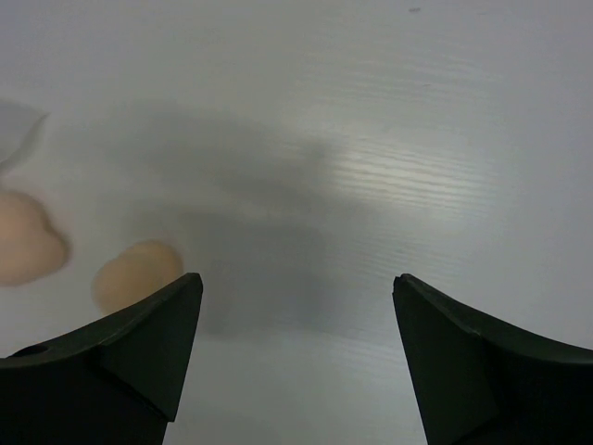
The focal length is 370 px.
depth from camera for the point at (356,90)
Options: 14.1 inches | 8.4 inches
8.4 inches
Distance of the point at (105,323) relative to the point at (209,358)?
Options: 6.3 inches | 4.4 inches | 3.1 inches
6.3 inches
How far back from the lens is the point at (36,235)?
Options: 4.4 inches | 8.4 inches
8.4 inches
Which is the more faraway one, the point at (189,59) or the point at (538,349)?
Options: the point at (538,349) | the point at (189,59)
the point at (189,59)
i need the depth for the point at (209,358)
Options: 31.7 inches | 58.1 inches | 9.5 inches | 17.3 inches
9.5 inches
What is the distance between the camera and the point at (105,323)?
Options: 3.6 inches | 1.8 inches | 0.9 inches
3.6 inches
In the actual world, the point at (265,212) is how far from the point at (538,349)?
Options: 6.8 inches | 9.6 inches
6.8 inches
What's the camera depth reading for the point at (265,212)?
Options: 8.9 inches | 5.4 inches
8.9 inches
